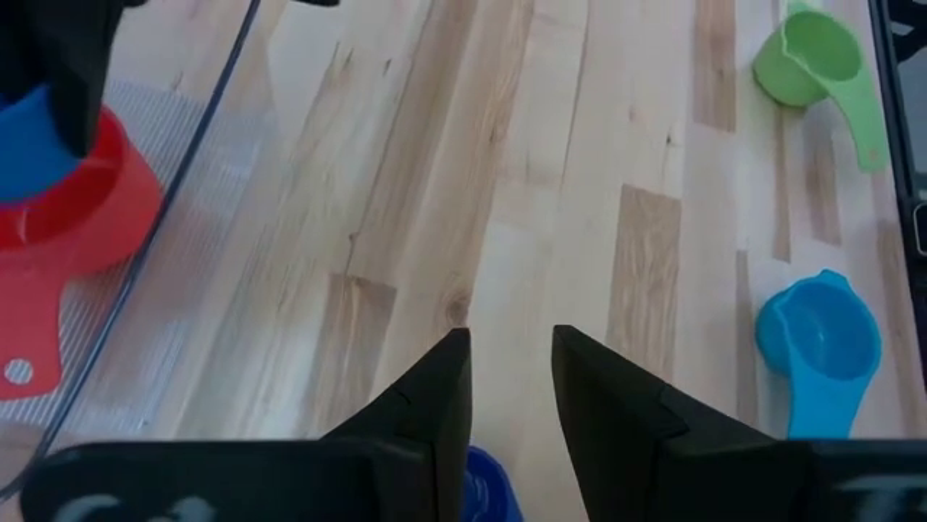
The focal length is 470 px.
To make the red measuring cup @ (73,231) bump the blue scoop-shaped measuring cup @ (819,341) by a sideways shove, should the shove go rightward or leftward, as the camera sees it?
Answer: rightward
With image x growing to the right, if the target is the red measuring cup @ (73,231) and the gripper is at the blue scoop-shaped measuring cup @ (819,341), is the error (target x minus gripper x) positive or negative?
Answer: negative
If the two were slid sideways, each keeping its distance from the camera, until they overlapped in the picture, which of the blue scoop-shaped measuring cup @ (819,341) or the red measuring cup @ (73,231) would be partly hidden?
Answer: the blue scoop-shaped measuring cup
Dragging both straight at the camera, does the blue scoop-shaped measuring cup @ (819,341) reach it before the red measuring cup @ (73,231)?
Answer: no
